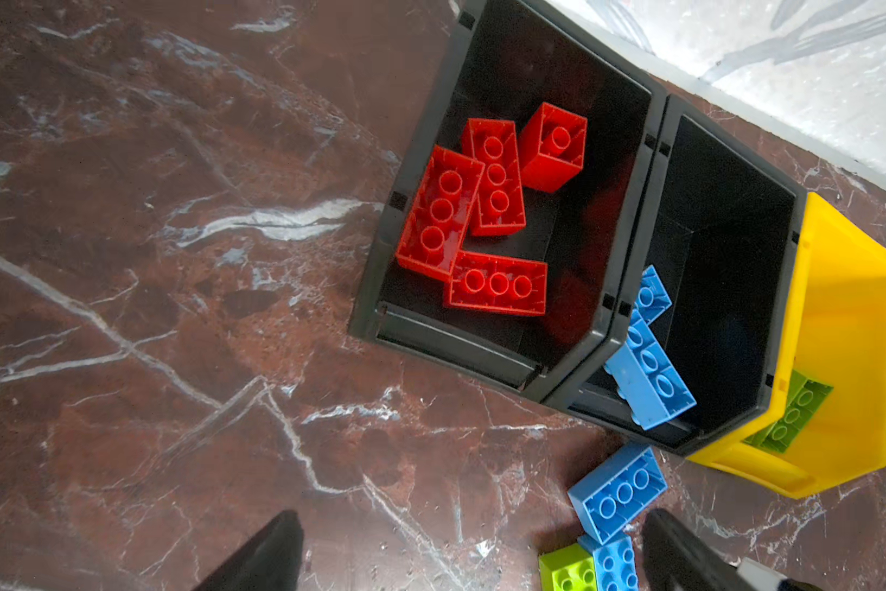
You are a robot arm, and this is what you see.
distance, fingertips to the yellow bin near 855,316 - 13.6in
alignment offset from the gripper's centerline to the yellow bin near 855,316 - right 11.4in and down 1.2in
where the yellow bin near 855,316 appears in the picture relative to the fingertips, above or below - above
